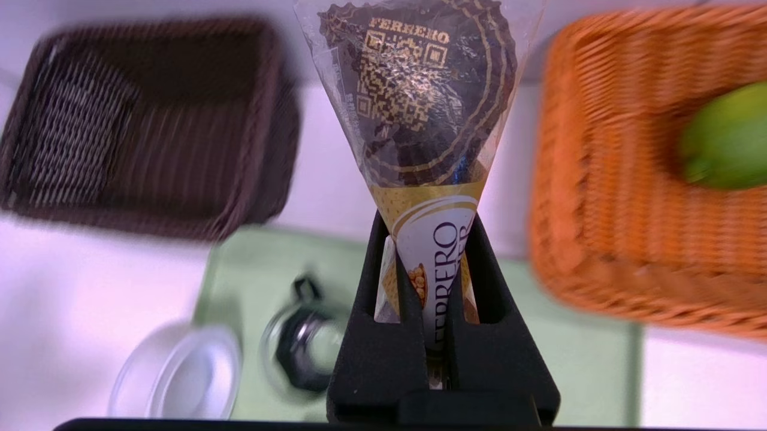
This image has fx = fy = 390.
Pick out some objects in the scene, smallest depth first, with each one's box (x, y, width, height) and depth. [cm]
green placemat: [195, 227, 446, 199]; 28.8 cm
orange wicker basket: [531, 6, 236, 335]; 29.5 cm
white bowl: [108, 323, 133, 97]; 31.3 cm
dark brown wicker basket: [0, 19, 300, 221]; 45.1 cm

